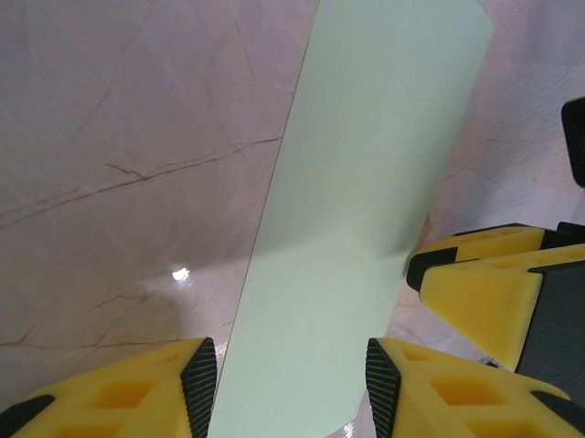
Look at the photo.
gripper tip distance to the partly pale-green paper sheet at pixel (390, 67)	3.7 inches.
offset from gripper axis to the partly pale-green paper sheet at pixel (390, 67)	Right by 1.3 inches, up by 2.6 inches.
